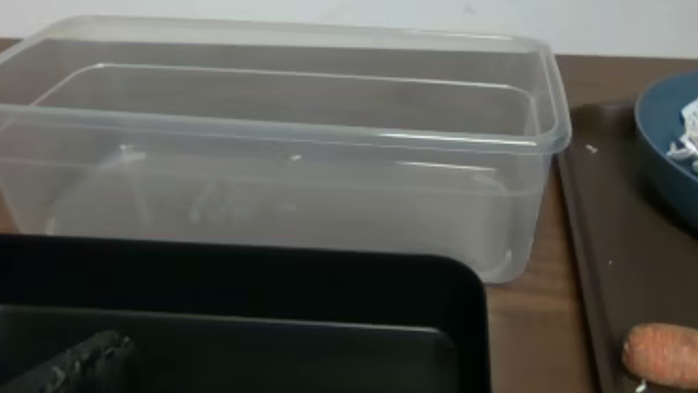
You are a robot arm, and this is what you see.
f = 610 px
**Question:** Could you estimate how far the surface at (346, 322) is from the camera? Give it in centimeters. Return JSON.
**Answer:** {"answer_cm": 31.9}

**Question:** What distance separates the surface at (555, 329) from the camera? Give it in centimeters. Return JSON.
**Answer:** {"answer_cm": 30.7}

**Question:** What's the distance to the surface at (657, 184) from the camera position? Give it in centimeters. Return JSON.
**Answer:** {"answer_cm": 36.0}

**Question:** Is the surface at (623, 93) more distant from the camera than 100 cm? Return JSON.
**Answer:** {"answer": false}

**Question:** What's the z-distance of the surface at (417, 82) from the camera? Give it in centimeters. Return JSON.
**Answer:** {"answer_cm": 39.8}

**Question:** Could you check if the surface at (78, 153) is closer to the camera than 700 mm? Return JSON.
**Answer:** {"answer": true}

